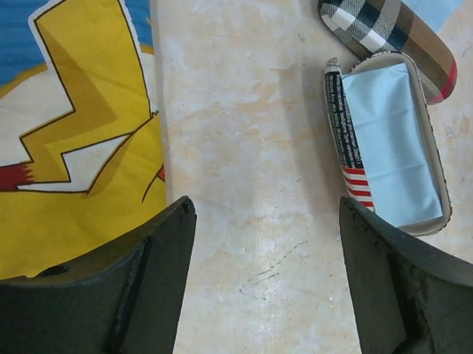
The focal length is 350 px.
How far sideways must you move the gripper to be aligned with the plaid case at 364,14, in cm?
Right: 7.9 cm

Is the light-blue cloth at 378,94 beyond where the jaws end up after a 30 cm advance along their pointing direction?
No

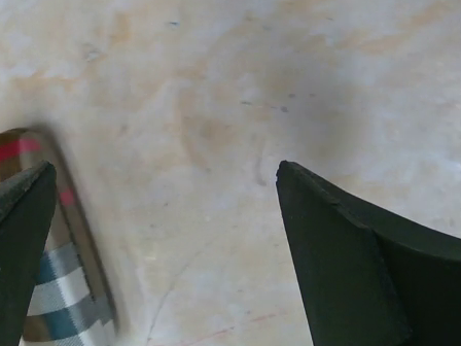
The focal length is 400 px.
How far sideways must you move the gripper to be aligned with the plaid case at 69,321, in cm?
Left: 5.9 cm

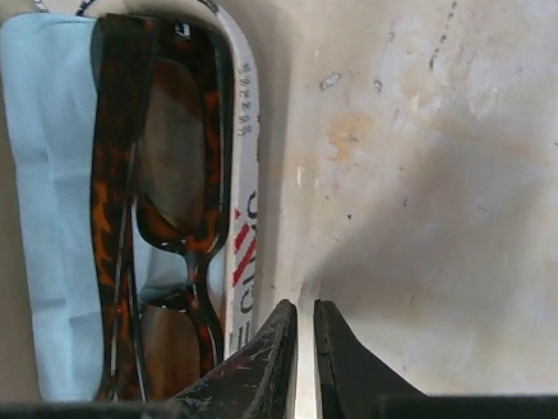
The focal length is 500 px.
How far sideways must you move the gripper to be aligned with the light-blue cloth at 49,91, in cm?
Left: 6.5 cm

